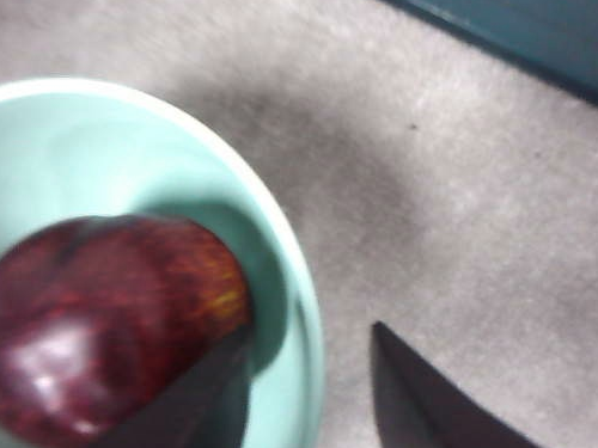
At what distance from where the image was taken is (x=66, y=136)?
13.4 cm

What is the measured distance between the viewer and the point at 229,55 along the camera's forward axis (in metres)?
0.167

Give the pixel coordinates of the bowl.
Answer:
(48, 155)

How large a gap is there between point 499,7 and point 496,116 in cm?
3.0

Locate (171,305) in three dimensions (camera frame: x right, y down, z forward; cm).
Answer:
(-2.7, 1.7, 11.3)

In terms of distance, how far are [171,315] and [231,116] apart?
76 millimetres

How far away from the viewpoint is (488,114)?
15.0 cm

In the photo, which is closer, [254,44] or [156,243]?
[156,243]

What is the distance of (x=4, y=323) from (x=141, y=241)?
30mm

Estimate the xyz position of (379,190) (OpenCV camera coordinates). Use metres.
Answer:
(0.023, -0.010, 0.156)

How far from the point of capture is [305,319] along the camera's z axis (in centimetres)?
10.9

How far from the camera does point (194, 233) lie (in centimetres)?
13.0

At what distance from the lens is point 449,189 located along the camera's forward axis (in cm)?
15.2

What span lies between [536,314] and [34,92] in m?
0.136

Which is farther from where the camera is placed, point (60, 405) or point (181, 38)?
point (181, 38)

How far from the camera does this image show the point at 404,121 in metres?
0.155

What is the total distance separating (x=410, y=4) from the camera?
0.496ft
